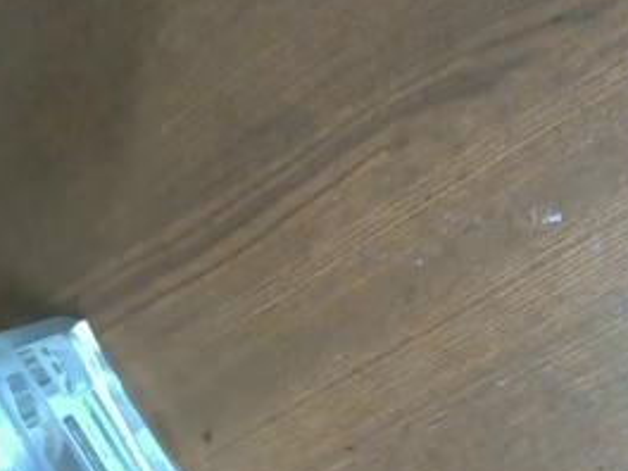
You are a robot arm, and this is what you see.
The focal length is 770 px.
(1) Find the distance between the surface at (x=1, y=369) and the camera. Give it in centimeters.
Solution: About 28.9 cm.
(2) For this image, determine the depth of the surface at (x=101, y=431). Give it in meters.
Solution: About 0.330 m.
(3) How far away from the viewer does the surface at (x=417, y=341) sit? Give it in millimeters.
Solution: About 338 mm.
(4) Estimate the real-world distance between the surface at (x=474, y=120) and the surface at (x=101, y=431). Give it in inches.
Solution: About 8.0 in.
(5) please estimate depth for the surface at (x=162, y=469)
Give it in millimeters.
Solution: About 360 mm.
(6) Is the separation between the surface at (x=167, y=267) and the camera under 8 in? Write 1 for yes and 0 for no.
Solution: 0
